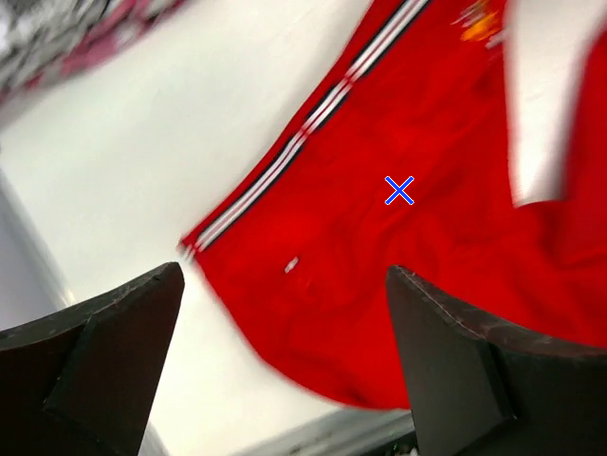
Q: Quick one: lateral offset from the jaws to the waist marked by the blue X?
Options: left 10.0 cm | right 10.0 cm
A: right 10.0 cm
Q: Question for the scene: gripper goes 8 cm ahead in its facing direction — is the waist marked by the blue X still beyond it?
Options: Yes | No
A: Yes
